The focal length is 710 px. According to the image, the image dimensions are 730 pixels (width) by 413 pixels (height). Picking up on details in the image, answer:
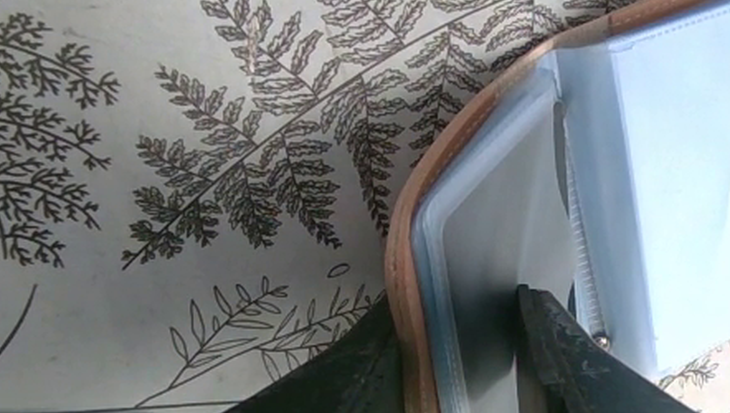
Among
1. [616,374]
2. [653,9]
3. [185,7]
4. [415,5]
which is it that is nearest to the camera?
[616,374]

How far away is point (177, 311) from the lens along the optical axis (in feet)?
0.44

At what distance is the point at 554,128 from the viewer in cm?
15.9

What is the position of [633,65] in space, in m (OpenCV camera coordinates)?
(0.061, -0.032, 0.155)

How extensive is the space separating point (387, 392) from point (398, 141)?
65 mm

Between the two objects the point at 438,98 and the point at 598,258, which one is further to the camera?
the point at 598,258

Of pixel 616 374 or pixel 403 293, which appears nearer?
pixel 616 374

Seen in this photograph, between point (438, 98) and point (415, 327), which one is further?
point (438, 98)

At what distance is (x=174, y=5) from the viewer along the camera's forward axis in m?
0.12

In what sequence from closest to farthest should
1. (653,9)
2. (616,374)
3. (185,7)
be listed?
1. (616,374)
2. (185,7)
3. (653,9)

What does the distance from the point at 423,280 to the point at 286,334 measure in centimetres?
3.7

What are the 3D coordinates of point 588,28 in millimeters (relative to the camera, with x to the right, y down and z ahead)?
(53, -42, 162)

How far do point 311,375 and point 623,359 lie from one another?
0.398 ft

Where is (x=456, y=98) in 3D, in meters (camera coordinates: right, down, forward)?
(0.020, -0.023, 0.153)

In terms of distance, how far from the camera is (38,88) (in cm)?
11.5

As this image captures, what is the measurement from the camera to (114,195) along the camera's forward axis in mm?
124

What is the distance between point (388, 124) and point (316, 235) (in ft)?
0.09

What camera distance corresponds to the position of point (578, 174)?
0.556ft

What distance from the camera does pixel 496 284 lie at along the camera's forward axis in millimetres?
142

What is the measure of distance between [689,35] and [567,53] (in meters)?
0.03

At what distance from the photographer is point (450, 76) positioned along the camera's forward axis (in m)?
0.15

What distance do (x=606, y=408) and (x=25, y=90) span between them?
0.09 metres

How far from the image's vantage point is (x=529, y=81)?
15.5 centimetres
